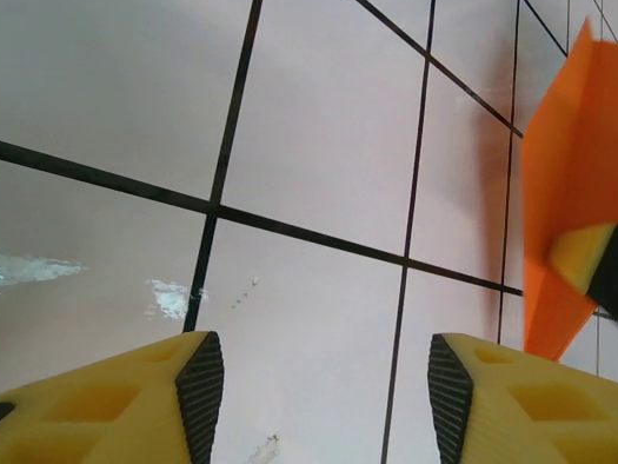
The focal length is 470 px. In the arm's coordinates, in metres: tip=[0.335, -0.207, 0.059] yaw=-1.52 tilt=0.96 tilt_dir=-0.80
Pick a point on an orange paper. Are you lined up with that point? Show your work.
Orange paper: pixel (610, 140)
Where the gripper would land if lowered vertically: (188, 321)
Offset right in the image ≈ 0.214 m
Offset up in the image ≈ 0.074 m
Image right, in the arm's axes = (cos(yaw), sin(yaw)) = (cos(-1.52), sin(-1.52)) = (0.051, -0.999)
Image up, in the arm's axes = (-sin(yaw), cos(yaw)) = (0.999, 0.051)
Move = offset right × image right + offset up × image up = 0.214 × (0.051, -0.999) + 0.074 × (0.999, 0.051) = (0.085, -0.210) m
Target = tip + move = (0.335, -0.207) + (0.085, -0.210) = (0.420, -0.417) m
Distance to move = √(0.085² + (-0.210)²) = 0.227 m
Lined up (within 0.02 m)? 0.227 ≥ 0.02, so no
